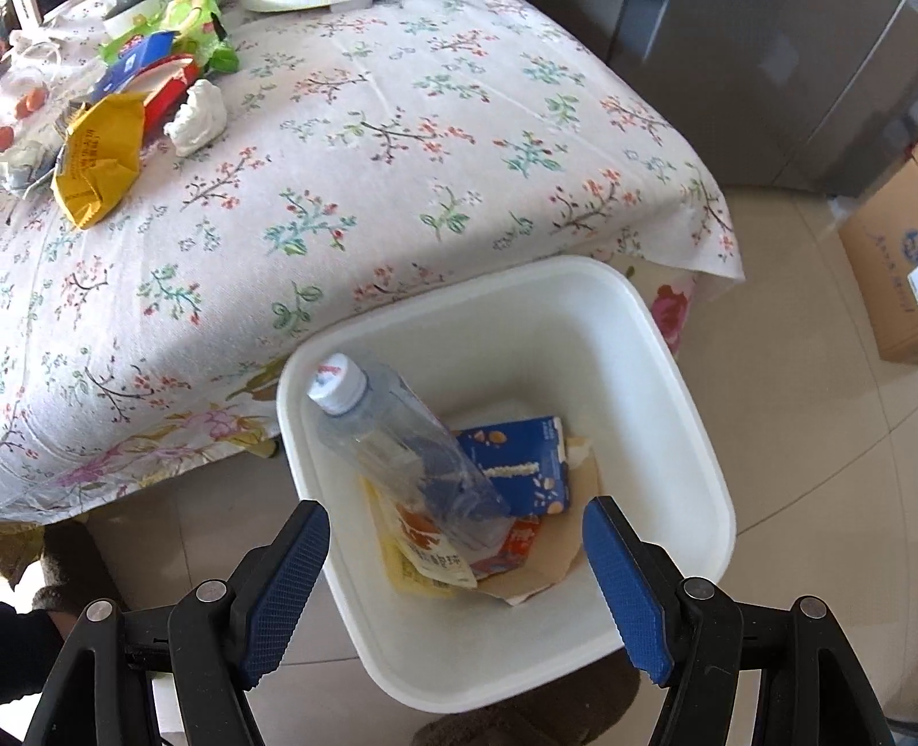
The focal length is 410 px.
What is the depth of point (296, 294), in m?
0.176
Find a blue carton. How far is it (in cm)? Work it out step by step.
Pixel: (524, 459)
Edge pixels: (507, 422), (521, 516)
Size in pixels = √((521 − 507)² + (516 − 422)²) = 95 px
True size ≈ 9.0 cm
Depth = focal length × true size ÷ size in pixels = 410 × 9.0 ÷ 95 = 38.8 cm
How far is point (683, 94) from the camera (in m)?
0.359
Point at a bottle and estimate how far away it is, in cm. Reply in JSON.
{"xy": [374, 423], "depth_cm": 23.3}
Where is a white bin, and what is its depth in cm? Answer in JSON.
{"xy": [562, 338], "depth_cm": 29.5}
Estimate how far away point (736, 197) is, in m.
0.592
